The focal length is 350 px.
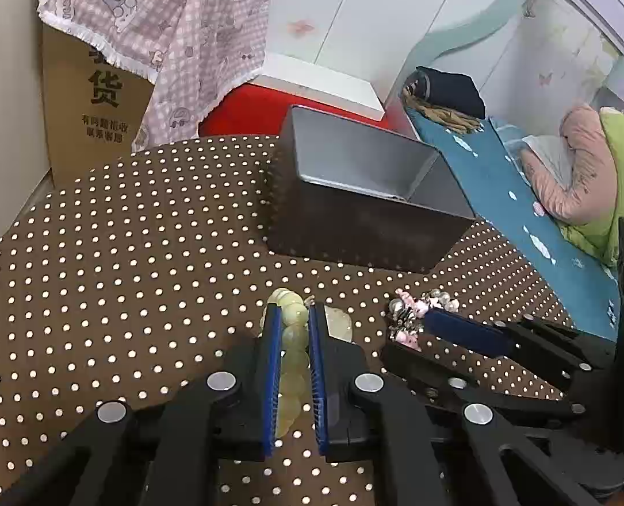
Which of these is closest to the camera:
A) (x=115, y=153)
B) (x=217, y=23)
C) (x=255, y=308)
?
(x=255, y=308)

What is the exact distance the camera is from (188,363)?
180 mm

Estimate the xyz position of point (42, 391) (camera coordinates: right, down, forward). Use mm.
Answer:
(-137, 76, 134)

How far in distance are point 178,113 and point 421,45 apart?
1.17 meters

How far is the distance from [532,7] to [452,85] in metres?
0.65

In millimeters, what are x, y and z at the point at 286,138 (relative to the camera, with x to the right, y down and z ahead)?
(-18, -81, 244)

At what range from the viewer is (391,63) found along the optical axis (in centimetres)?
141.8

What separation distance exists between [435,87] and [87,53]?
1.23 meters

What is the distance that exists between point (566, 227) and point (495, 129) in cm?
67.8

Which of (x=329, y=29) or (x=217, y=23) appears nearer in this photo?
(x=217, y=23)

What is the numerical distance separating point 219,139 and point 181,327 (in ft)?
0.63

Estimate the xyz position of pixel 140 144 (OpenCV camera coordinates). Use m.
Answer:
(-0.391, -0.243, 0.717)

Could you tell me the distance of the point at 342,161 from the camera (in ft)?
1.00

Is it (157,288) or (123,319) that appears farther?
(157,288)

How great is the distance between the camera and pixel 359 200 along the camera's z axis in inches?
8.55

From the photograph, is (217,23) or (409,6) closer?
(217,23)

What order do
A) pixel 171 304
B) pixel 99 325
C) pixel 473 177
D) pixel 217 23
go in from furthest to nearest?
pixel 473 177
pixel 217 23
pixel 171 304
pixel 99 325

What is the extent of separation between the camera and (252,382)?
0.08m

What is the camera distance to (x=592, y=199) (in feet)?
3.44

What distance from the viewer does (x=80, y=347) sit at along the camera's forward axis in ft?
0.52

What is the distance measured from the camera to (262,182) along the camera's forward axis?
0.29m

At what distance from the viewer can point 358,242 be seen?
0.25 metres

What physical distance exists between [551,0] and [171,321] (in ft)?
6.34
